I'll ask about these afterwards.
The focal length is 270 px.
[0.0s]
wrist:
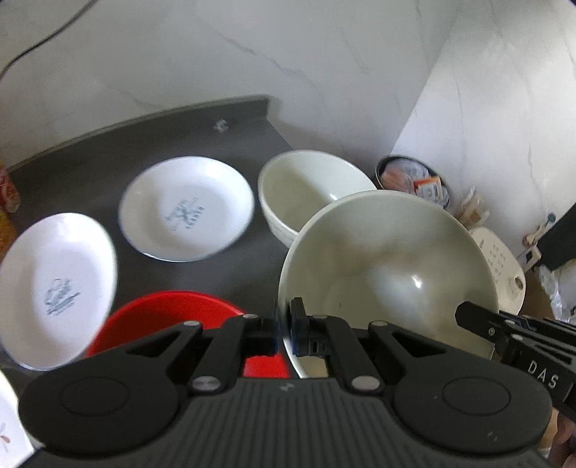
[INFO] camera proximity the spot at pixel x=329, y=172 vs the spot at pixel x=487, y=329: The spot at pixel x=487, y=329.
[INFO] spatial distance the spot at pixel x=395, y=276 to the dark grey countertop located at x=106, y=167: 18 inches.
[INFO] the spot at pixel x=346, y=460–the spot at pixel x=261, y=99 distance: 22 inches.
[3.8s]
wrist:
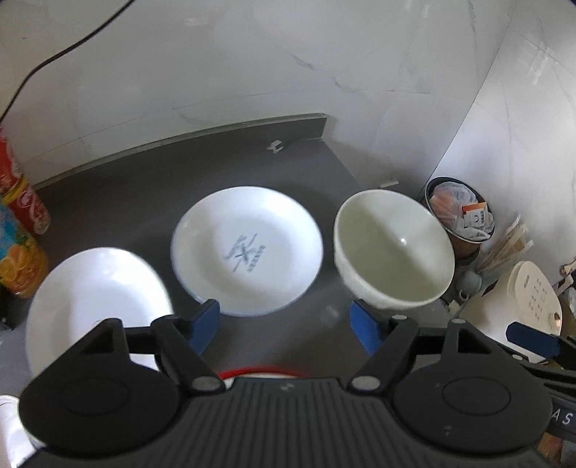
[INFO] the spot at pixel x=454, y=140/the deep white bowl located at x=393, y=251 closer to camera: The deep white bowl located at x=393, y=251.
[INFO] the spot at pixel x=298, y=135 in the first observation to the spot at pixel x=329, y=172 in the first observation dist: 13 inches.
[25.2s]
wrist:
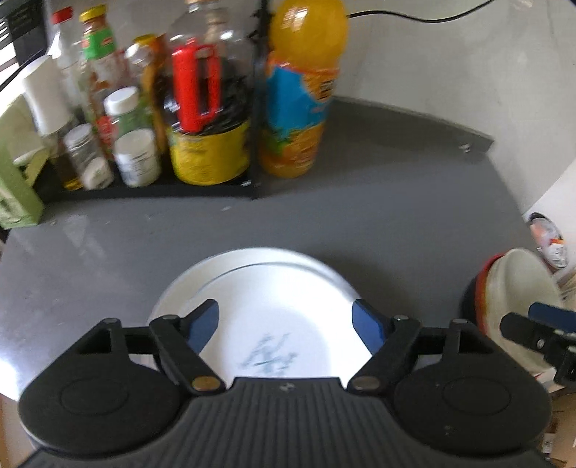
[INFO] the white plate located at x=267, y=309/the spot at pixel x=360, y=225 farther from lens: The spot at pixel x=360, y=225.
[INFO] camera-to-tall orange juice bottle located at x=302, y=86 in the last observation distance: 10 inches.
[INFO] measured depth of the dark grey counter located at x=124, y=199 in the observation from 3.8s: 14 inches.
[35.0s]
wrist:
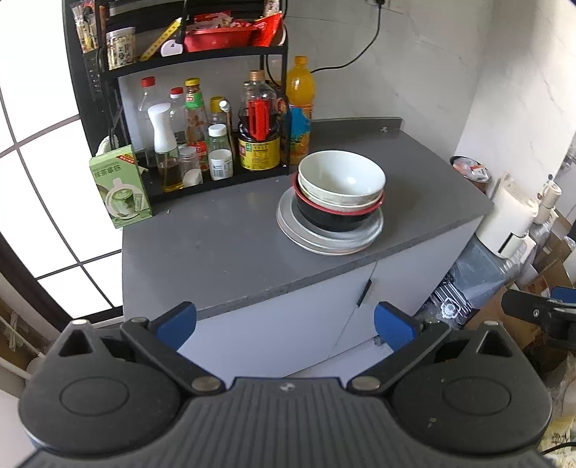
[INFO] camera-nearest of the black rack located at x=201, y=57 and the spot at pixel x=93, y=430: The spot at pixel x=93, y=430.
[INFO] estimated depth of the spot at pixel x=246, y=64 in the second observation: 13 inches.
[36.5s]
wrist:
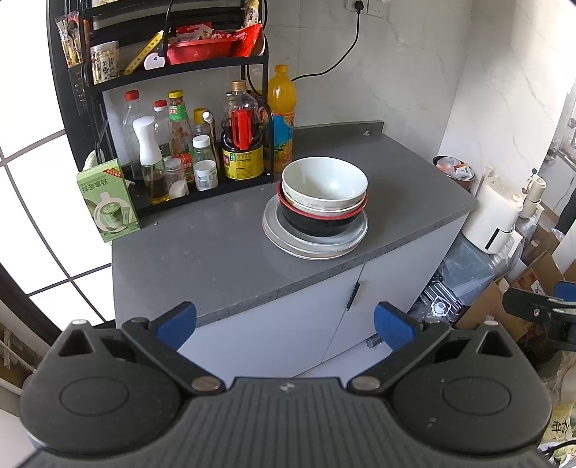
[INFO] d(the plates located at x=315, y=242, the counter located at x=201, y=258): 9 inches.
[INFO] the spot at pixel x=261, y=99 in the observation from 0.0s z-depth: 19 inches.
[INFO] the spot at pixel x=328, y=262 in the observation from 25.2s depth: 13 inches.
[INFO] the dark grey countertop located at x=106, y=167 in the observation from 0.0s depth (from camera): 15 inches.
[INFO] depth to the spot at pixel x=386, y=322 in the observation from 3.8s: 4 inches.
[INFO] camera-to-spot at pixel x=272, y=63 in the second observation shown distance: 14 inches.
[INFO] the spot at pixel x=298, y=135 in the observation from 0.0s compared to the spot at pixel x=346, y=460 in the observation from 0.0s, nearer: The spot at pixel x=346, y=460 in the observation from 0.0s.
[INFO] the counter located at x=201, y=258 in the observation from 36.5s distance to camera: 20 inches.
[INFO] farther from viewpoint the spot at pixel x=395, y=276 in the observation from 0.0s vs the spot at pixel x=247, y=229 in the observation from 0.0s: The spot at pixel x=247, y=229 in the observation from 0.0s.
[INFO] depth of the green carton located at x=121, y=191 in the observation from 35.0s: 19 inches.
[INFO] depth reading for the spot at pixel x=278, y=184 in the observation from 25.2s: 15 inches.
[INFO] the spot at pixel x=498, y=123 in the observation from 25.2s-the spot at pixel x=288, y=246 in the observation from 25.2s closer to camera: The spot at pixel x=288, y=246 in the observation from 25.2s.
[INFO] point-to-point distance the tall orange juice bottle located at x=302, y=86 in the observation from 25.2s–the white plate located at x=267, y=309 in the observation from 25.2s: 9 inches.
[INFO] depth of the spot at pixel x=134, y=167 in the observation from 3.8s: 15 inches.
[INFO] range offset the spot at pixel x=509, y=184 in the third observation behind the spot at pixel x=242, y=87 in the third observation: 17 inches.
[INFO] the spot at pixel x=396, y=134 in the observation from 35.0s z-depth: 37 inches.
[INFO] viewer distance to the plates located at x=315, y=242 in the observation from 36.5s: 19 inches.
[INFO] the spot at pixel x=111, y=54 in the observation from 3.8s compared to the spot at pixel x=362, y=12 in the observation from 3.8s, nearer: The spot at pixel x=111, y=54 in the observation from 3.8s.
